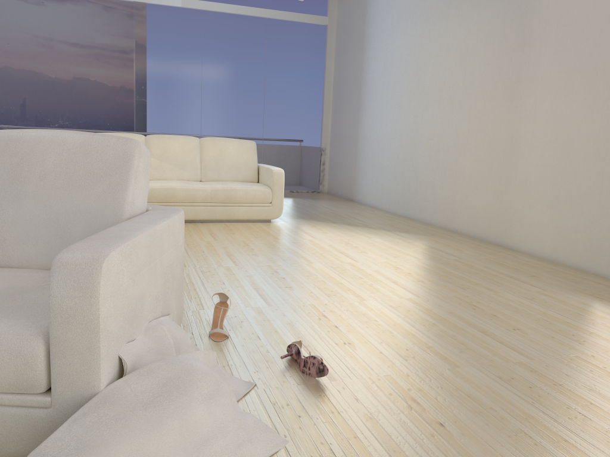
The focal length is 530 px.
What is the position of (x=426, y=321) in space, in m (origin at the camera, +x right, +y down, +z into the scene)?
(0.61, 0.47, 2.64)

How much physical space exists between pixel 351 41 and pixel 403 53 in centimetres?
172

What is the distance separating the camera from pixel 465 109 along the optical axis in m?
5.32

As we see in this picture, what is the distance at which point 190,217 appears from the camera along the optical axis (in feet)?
17.3

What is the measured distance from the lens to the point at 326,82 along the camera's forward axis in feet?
28.6

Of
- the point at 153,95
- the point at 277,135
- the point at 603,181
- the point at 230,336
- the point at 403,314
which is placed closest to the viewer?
the point at 230,336

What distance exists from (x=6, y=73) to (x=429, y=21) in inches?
380

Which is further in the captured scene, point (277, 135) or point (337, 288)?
point (277, 135)

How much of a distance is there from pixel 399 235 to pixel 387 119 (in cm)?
233

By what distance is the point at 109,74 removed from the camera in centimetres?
1367

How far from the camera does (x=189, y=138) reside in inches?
228

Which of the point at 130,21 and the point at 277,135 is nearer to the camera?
the point at 277,135

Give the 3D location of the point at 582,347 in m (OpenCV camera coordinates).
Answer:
(1.25, 0.54, 2.38)

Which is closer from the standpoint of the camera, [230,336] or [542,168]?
[230,336]

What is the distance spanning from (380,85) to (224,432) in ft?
20.8

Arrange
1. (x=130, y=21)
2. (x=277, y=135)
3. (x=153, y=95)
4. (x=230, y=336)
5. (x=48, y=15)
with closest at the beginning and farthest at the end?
(x=230, y=336) → (x=153, y=95) → (x=277, y=135) → (x=48, y=15) → (x=130, y=21)

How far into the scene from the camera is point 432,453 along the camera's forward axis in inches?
59.2

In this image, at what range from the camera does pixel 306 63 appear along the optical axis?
859 centimetres

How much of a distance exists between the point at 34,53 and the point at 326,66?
7.33 meters

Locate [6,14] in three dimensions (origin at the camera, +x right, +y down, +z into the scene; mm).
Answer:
(-6380, -4583, 11305)

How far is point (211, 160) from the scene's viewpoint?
581 cm

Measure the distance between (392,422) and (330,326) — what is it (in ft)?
2.82

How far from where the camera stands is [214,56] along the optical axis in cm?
812
